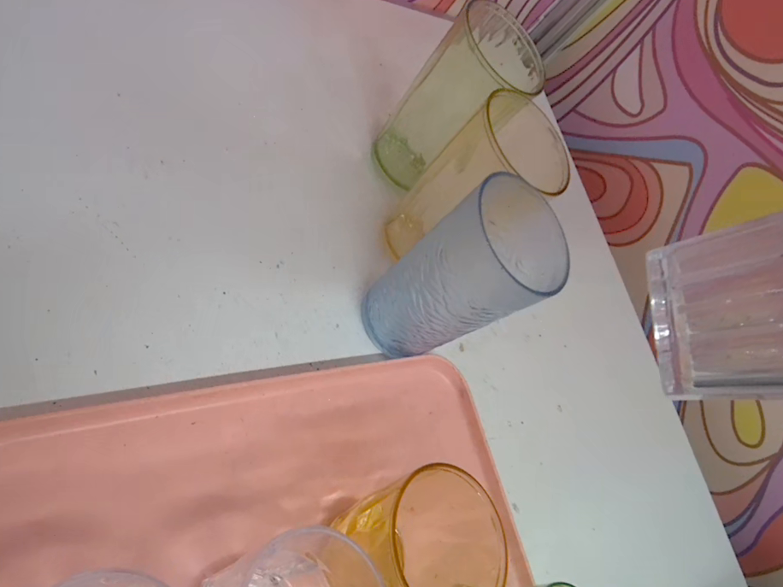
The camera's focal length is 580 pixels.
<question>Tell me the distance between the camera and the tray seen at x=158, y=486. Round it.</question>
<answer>34 centimeters</answer>
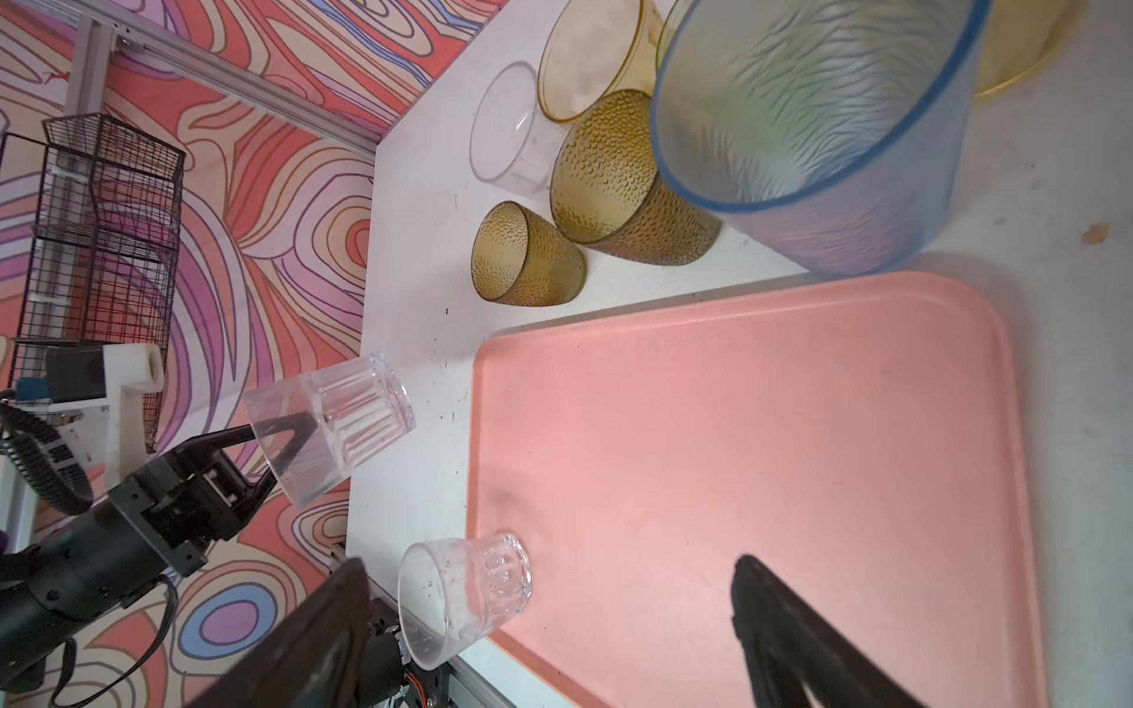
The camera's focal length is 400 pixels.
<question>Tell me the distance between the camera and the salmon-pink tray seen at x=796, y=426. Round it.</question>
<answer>22 centimeters</answer>
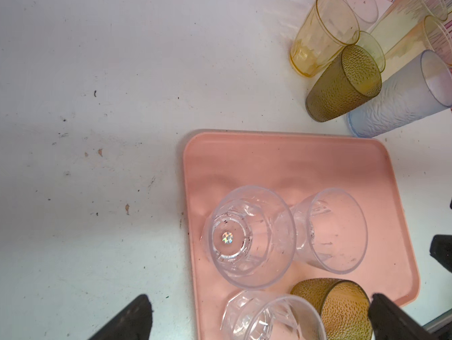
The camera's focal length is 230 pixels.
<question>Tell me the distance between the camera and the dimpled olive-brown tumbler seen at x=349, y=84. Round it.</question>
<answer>30 centimeters</answer>
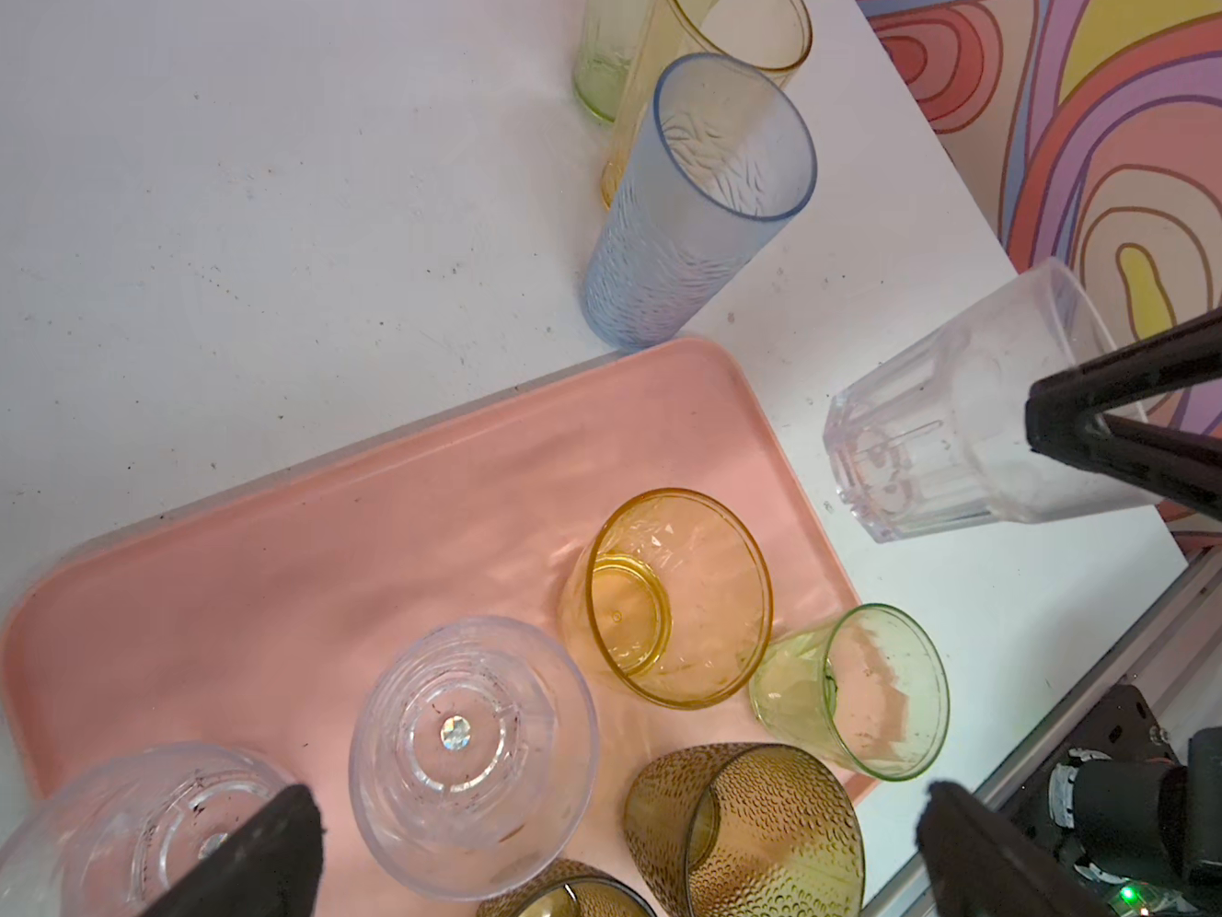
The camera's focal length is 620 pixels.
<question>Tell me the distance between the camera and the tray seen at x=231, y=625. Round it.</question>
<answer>27 centimeters</answer>
